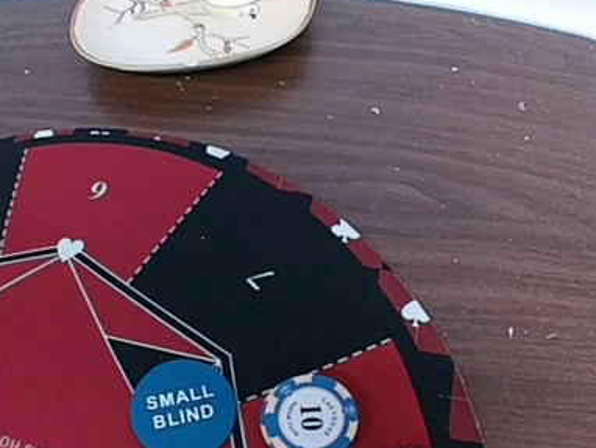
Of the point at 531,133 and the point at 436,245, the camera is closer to the point at 436,245.
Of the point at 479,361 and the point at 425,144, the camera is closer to the point at 479,361.
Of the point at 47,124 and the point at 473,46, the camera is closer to the point at 47,124.
